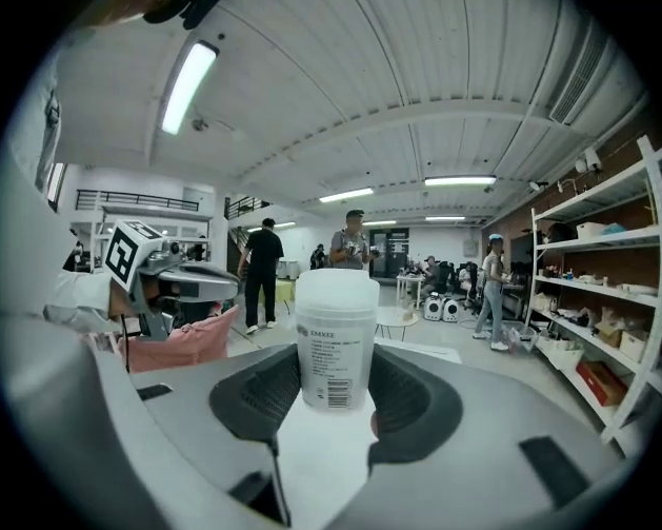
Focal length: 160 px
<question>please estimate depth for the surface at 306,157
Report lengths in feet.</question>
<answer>about 8.6 feet</answer>
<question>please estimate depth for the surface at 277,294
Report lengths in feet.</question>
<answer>about 9.8 feet</answer>
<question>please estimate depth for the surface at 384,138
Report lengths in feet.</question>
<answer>about 6.5 feet</answer>
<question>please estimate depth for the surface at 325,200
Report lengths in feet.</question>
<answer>about 11.7 feet</answer>
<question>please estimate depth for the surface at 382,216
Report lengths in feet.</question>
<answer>about 18.1 feet</answer>
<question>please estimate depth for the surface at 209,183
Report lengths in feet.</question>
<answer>about 9.0 feet</answer>
